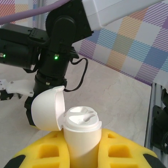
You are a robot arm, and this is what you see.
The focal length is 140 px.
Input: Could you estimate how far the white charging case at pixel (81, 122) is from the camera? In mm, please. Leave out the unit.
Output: 73
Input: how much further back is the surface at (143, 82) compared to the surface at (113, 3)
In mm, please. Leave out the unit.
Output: 558
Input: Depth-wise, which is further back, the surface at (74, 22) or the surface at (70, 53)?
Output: surface at (70, 53)
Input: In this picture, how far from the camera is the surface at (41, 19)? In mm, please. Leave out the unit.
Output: 848
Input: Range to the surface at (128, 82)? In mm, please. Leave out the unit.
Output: 678
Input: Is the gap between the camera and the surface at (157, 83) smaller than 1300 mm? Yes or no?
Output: Yes
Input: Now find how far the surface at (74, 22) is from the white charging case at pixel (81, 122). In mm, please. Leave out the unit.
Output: 168
